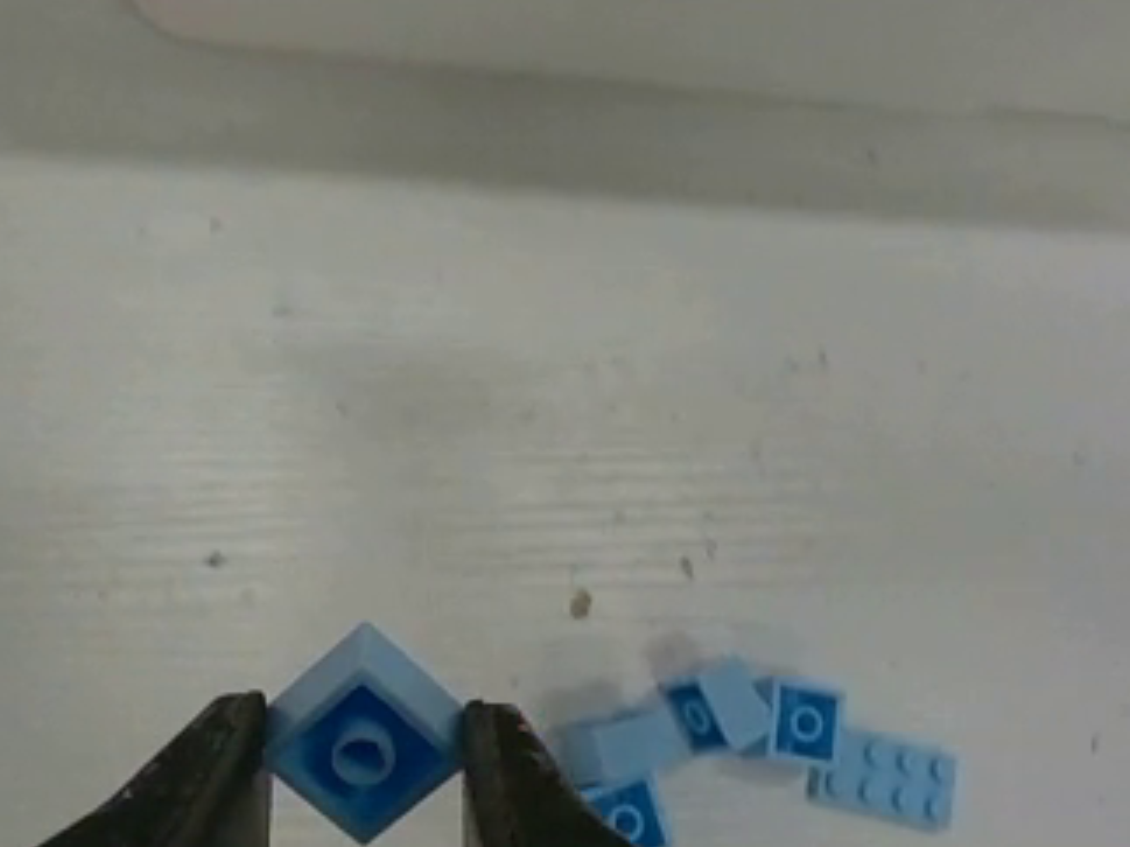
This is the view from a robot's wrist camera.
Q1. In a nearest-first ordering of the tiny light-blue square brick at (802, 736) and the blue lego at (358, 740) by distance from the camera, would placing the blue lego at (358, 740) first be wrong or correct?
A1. correct

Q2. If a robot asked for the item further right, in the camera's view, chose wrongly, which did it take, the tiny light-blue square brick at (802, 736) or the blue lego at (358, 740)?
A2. the blue lego

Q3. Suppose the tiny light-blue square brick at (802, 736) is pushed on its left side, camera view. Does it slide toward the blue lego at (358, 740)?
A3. no

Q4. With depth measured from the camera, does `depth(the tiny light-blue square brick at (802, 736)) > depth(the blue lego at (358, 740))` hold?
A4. yes

